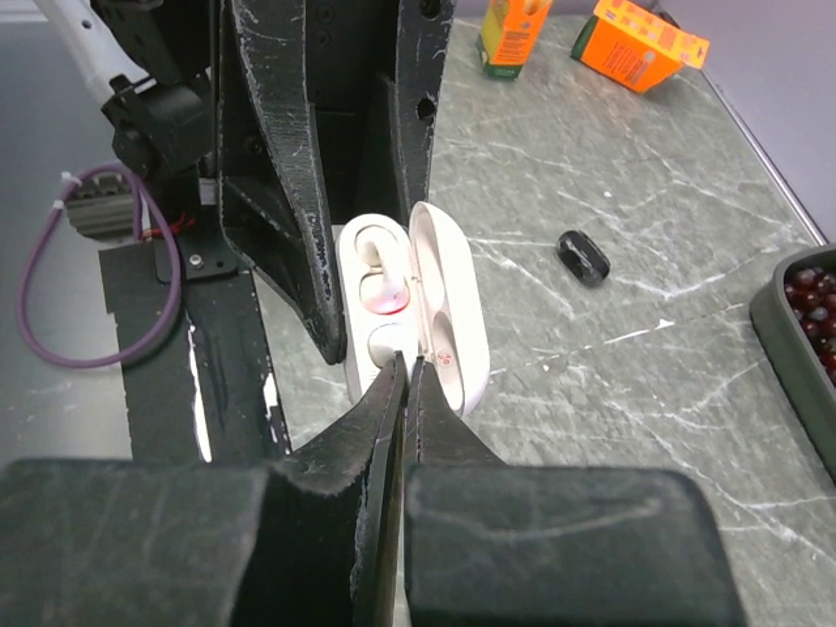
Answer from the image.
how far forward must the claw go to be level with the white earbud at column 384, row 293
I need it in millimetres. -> Roughly 21 millimetres.
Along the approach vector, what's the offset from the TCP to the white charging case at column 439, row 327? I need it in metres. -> 0.011 metres or so.
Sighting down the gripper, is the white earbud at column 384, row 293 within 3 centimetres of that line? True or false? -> True.
